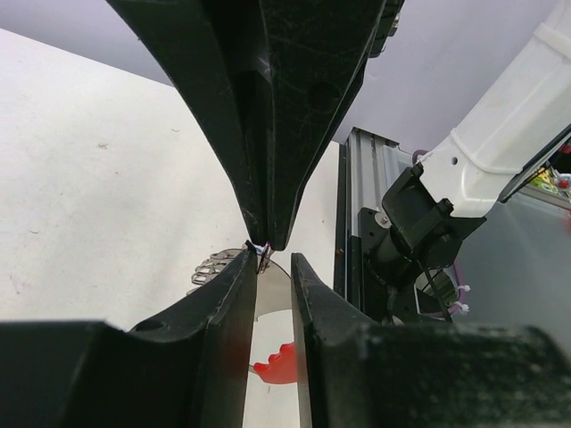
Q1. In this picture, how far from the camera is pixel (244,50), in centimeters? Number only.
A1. 8.4

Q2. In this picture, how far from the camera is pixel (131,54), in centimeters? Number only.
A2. 58.5

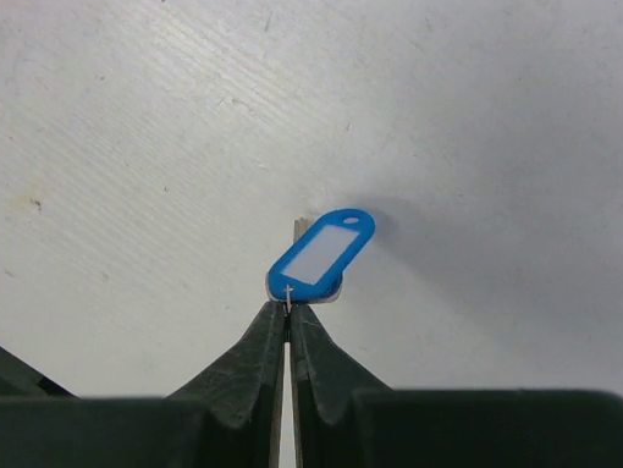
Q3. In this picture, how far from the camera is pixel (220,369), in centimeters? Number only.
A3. 9.0

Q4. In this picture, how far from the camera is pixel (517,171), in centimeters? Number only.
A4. 17.6

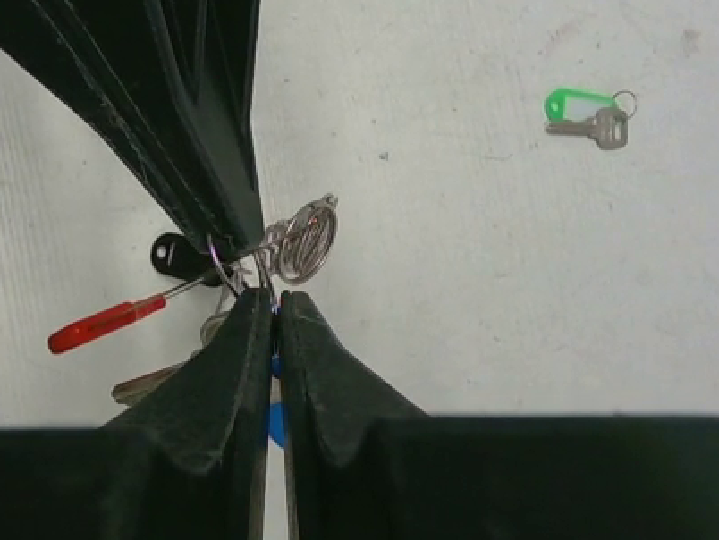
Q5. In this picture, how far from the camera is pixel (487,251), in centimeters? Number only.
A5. 41.2

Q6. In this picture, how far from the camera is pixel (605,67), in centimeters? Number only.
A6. 44.2

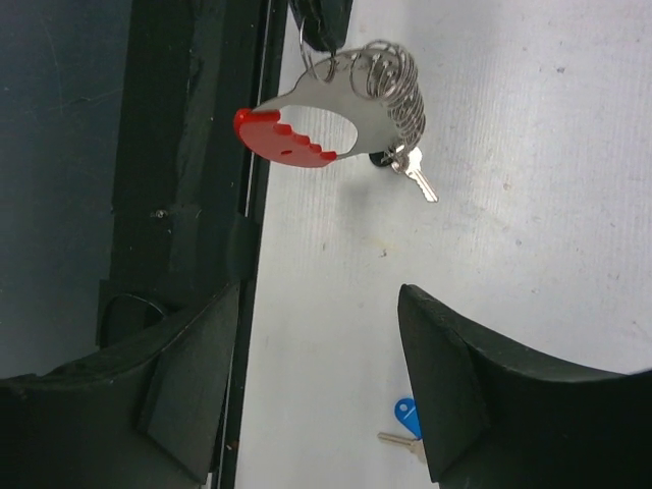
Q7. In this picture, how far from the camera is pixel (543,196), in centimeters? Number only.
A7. 29.8

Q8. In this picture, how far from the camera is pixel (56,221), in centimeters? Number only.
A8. 40.4

